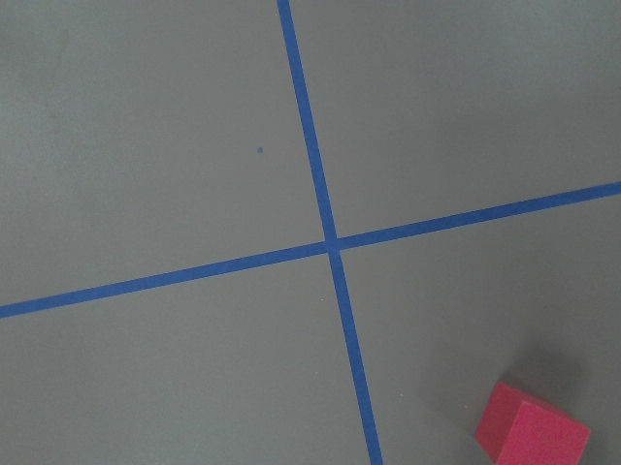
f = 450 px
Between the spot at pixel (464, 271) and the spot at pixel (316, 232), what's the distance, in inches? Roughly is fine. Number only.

5

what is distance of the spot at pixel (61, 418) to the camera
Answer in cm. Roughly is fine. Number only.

38

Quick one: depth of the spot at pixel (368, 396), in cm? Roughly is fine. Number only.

37

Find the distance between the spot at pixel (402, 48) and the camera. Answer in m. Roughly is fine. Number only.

0.38

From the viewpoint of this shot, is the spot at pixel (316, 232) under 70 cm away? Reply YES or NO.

YES.

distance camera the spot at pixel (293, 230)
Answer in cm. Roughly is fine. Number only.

38

